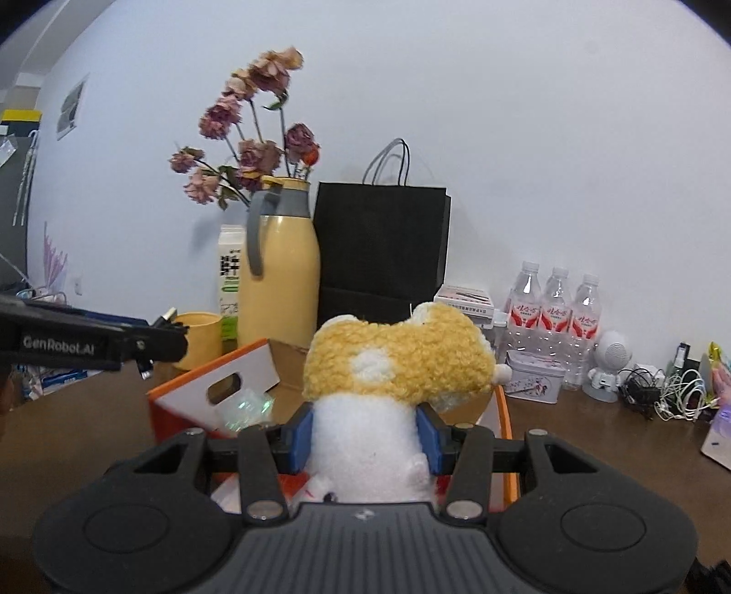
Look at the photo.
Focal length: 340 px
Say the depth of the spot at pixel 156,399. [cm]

I'd estimate 27.9 centimeters.

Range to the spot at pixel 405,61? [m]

About 0.571 meters from the camera.

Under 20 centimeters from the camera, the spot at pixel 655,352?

no

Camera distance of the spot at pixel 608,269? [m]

0.542 meters, roughly.

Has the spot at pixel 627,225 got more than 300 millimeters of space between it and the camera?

yes

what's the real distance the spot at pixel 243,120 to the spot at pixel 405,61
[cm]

About 43.6 centimeters, straight-line.

